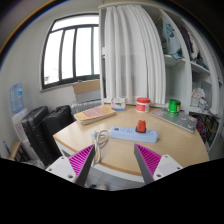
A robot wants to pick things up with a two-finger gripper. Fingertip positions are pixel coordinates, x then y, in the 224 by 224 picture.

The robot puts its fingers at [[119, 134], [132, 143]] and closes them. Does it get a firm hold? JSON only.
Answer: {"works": false, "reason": "misses"}

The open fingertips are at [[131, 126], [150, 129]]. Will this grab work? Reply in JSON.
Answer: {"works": true}

